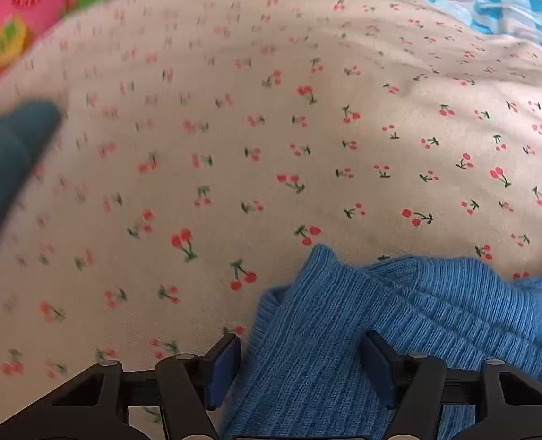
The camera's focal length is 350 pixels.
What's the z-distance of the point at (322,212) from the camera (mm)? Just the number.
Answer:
200
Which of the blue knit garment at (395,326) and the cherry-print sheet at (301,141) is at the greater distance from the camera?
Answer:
cherry-print sheet
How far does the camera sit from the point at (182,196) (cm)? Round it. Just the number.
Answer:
20
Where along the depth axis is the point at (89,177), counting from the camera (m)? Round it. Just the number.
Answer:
0.22
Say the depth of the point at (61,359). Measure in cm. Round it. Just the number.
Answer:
15
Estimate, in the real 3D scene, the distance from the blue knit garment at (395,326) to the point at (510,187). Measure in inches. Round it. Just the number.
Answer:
6
